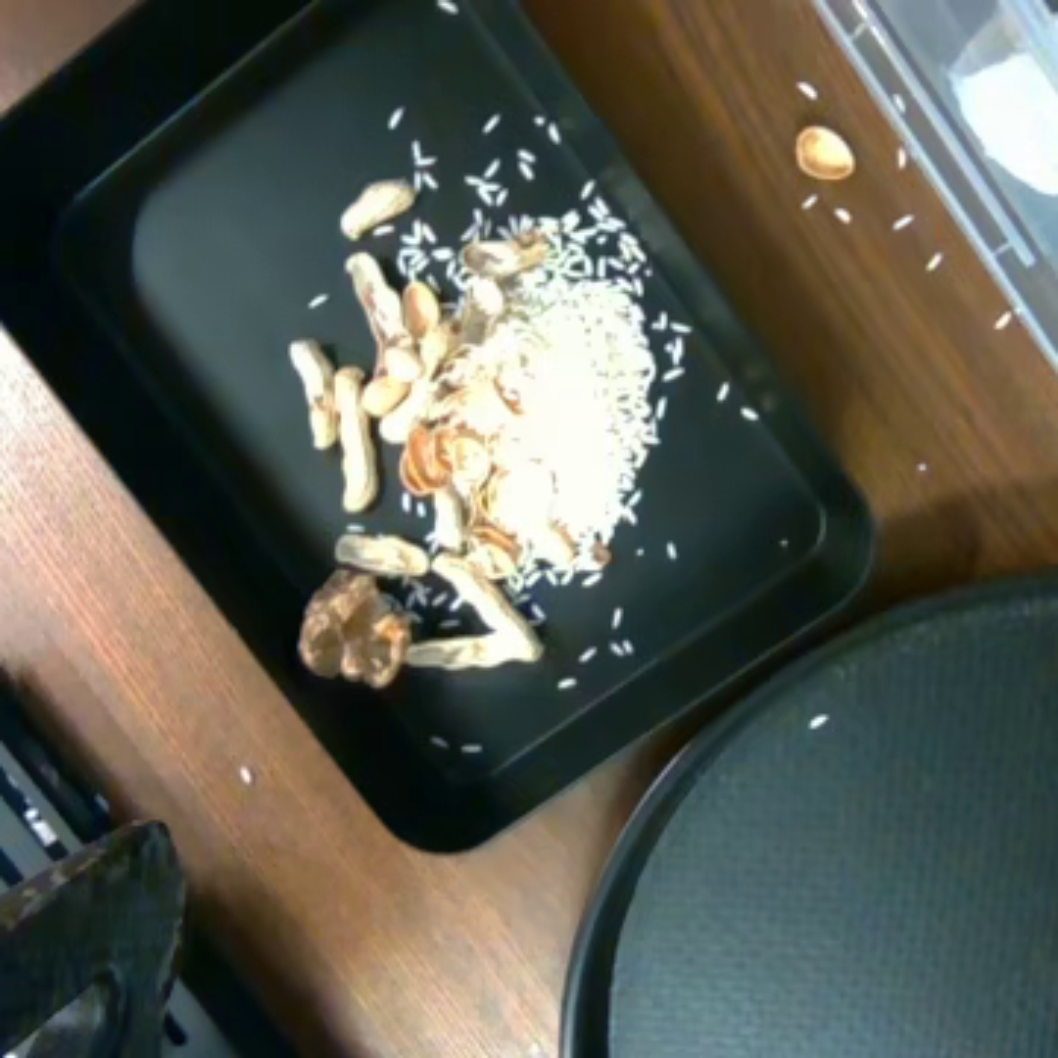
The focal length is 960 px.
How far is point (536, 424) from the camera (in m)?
0.328
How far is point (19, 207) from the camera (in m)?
0.313
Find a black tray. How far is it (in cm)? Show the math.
Position in the image: (145, 195)
Endpoints: (169, 534), (645, 195)
Size in the image = √((645 − 169)² + (534 − 195)²) = 584 px
Physical size ≈ 19.3 cm
Depth = focal length × physical size / size in the image = 960 × 19.3 / 584 = 31.7 cm
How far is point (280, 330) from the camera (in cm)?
33.0
